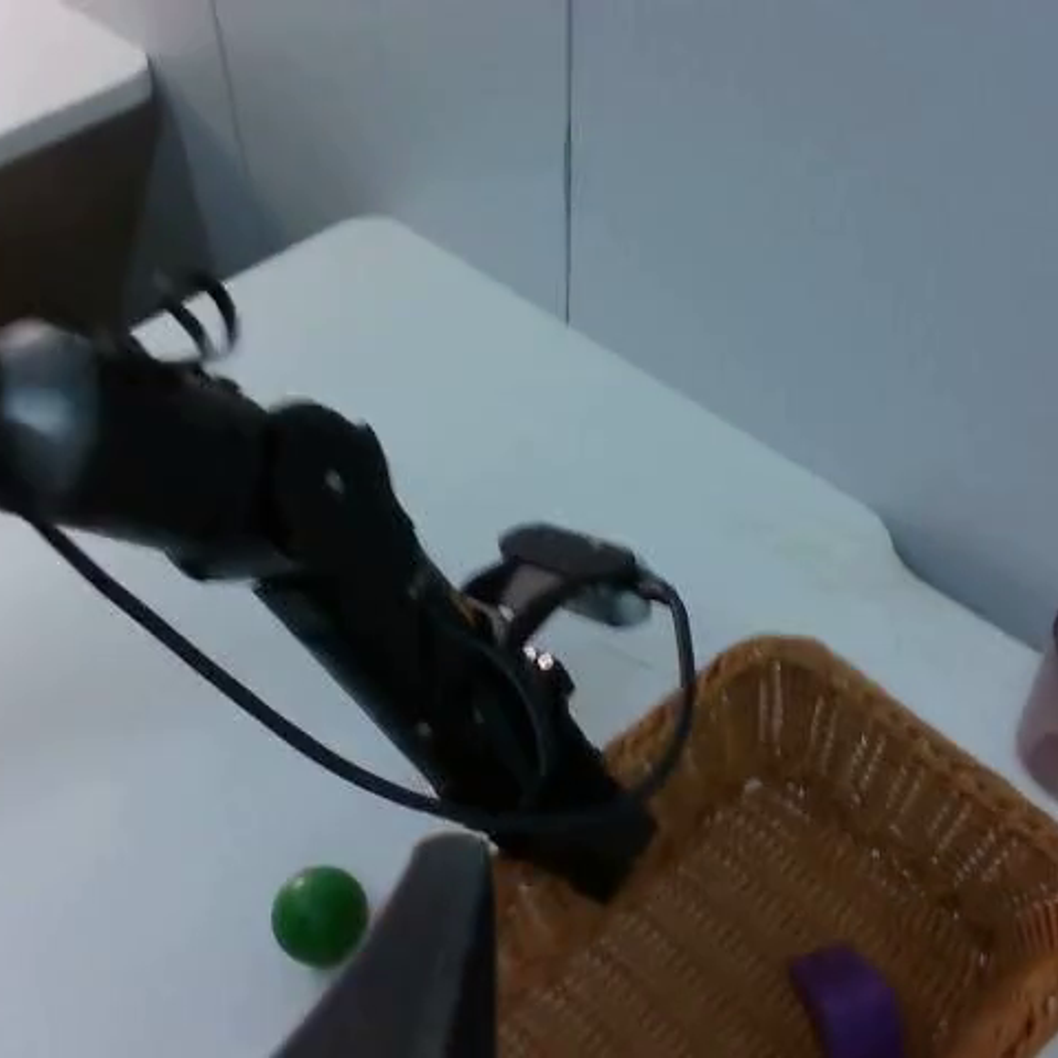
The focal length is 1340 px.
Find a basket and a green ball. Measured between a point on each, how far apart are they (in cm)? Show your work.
Basket: at (825, 821), depth: about 66.1 cm
Green ball: at (320, 904), depth: about 61.7 cm
Difference across the image: about 24.2 cm
Depth difference = 66.1 - 61.7 = 4.4 cm
Distance = sqrt(difference across the image^2 + depth difference^2) = sqrt(24.2^2 + 4.4^2) = 24.6 cm
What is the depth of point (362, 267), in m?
1.036
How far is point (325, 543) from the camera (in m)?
0.453
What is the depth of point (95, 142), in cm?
137.3
